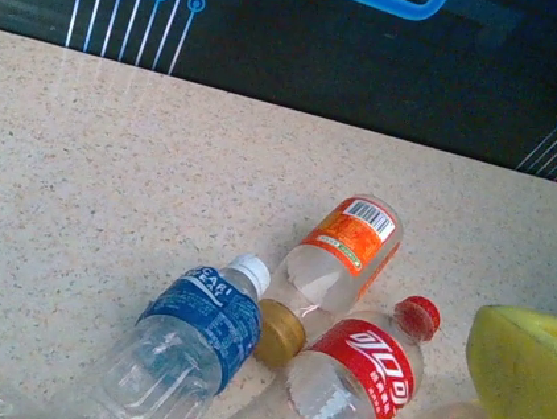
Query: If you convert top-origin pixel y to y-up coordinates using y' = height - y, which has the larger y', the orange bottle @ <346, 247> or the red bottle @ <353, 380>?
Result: the orange bottle
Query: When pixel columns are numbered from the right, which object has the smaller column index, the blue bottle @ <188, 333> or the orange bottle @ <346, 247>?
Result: the orange bottle
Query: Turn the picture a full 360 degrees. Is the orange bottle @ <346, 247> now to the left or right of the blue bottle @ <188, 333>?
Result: right
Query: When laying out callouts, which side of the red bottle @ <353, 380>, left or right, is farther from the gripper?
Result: right
